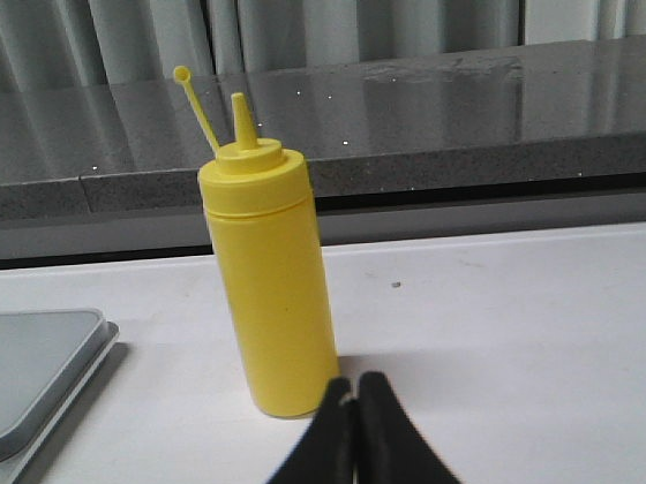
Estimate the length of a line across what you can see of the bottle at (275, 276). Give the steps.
True span ≈ 20.2 cm
Edges: (234, 95), (306, 413)
Apparent span = sqrt((306 - 234)^2 + (413 - 95)^2) = 326 px
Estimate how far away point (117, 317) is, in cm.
51.1
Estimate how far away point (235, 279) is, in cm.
32.5
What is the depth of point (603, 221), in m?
0.585
